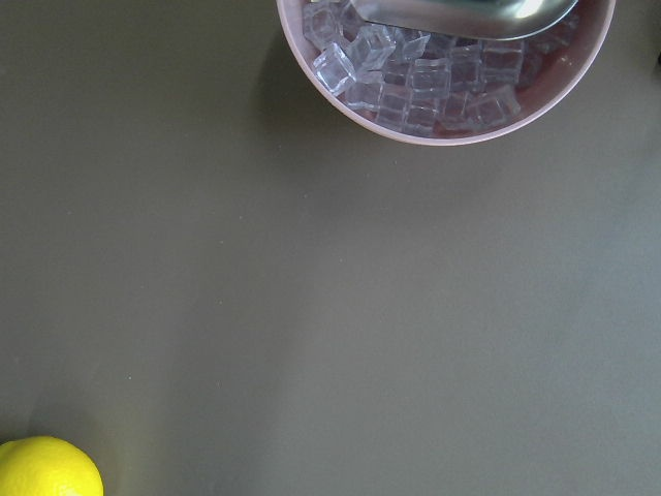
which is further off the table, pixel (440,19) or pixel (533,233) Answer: pixel (440,19)
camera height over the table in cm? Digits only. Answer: 37.8
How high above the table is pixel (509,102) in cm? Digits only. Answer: 6.7
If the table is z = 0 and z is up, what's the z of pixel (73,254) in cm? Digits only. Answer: 0.0
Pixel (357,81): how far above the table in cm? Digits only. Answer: 5.7
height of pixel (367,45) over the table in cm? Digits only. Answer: 6.1
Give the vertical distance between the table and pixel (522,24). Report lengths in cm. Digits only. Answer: 9.1
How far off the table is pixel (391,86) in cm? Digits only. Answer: 5.2
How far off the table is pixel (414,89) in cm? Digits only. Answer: 5.2
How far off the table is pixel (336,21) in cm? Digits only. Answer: 5.9
